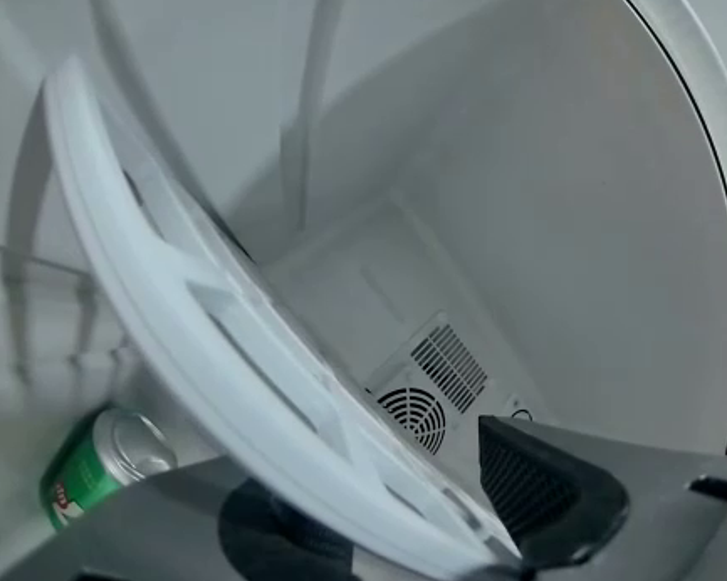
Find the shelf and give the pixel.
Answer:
(210,346)

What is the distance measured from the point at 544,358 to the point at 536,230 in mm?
140

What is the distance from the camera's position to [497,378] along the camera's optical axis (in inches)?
9.04

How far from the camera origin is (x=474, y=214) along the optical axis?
0.542 feet

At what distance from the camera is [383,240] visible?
8.55 inches

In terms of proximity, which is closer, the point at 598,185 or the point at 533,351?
the point at 598,185

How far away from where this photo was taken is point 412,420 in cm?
19.6

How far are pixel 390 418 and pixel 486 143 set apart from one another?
20.3 centimetres

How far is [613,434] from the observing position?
0.517 ft

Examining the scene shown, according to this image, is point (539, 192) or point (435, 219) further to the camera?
point (435, 219)

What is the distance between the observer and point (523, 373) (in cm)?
23.3

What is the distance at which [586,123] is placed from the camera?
7.0cm

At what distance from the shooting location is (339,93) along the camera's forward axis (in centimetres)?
6.7

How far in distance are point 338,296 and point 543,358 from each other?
0.199 meters

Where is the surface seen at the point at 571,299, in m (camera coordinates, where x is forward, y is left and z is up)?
(0.137, -0.141, -0.006)

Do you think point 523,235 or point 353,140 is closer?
point 353,140

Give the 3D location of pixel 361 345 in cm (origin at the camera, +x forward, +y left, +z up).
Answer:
(20.4, 0.2, -4.4)

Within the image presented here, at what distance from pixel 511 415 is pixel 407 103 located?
297 mm
